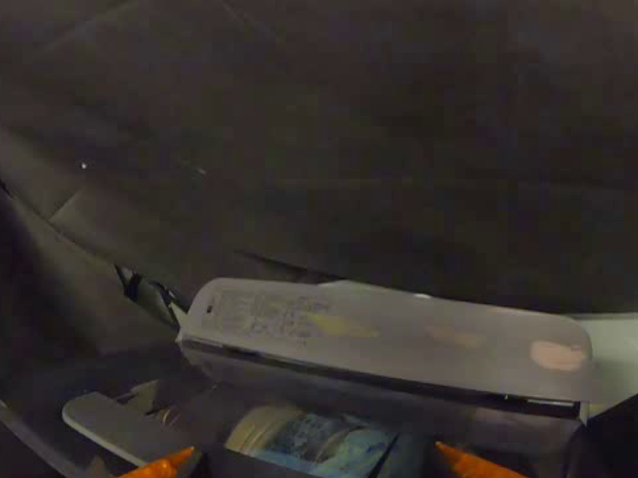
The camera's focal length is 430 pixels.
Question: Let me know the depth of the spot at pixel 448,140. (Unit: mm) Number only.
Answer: 469

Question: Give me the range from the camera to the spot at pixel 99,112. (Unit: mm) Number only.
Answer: 558

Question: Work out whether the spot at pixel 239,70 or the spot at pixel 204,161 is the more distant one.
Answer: spot at pixel 204,161

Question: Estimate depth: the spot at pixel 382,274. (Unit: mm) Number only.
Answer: 750

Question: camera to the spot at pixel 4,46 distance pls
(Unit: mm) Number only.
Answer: 449

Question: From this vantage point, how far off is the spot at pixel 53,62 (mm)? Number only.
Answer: 478

